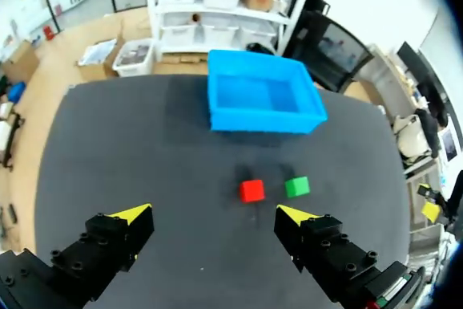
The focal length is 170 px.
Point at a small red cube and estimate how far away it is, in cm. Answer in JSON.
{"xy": [251, 189], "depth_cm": 25.0}
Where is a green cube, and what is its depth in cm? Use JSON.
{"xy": [296, 187], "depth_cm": 25.7}
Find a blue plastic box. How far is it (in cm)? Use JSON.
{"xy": [260, 92], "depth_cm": 37.0}
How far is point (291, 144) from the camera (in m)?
0.324
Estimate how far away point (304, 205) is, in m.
0.273
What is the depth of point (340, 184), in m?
0.295
